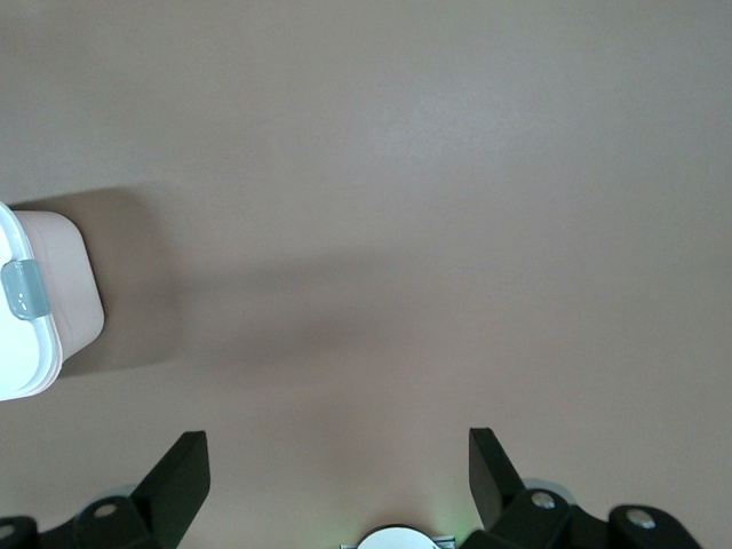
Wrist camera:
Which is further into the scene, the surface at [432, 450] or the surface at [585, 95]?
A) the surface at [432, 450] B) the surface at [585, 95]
A) the surface at [432, 450]
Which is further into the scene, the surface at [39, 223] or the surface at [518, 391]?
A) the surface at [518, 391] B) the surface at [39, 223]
A) the surface at [518, 391]
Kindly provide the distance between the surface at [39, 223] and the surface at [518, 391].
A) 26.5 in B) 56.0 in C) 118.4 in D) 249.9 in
A) 26.5 in
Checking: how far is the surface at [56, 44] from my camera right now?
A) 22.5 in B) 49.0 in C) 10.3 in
A) 22.5 in
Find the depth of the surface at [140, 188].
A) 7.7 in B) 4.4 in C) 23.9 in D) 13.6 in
C) 23.9 in
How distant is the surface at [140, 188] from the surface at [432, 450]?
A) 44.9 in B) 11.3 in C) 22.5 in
C) 22.5 in
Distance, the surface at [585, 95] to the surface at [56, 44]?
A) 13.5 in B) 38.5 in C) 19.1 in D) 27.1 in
D) 27.1 in
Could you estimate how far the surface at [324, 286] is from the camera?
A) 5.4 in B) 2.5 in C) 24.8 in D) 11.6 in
C) 24.8 in
